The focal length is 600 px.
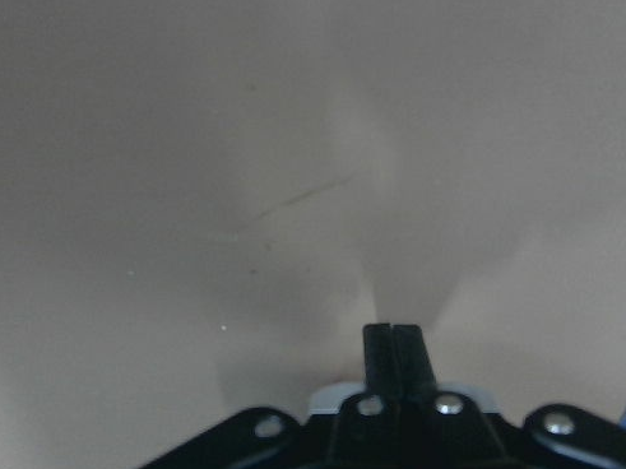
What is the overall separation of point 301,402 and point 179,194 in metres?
0.054

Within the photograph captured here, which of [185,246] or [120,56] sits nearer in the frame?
[120,56]

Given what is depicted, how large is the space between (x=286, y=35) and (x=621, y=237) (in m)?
0.100

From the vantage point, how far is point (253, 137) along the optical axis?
0.129 metres

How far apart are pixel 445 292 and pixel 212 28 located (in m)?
0.089

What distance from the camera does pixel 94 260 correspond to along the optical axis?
0.481 feet

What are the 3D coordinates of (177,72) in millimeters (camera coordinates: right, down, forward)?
(-27, -32, 120)

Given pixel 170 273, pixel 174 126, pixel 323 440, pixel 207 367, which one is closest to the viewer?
pixel 323 440

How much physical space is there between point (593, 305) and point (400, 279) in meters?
0.057

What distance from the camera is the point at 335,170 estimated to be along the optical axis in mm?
135

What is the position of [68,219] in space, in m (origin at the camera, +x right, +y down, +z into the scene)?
(-0.056, -0.003, 0.139)

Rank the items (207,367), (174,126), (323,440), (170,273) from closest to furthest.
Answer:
(323,440), (174,126), (170,273), (207,367)

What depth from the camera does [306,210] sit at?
0.462 feet

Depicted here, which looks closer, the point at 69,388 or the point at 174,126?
the point at 174,126

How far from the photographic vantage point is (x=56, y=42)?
4.56 inches

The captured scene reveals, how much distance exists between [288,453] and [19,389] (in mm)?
106

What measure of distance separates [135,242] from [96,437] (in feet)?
0.251

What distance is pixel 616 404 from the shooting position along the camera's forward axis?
191 mm

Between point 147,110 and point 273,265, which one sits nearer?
point 147,110

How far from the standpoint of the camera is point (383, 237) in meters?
0.146

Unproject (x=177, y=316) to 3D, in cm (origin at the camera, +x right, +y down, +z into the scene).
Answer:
(-3.5, 2.1, 15.9)

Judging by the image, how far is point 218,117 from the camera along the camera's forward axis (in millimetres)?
126

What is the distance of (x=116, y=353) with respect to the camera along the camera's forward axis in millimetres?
166
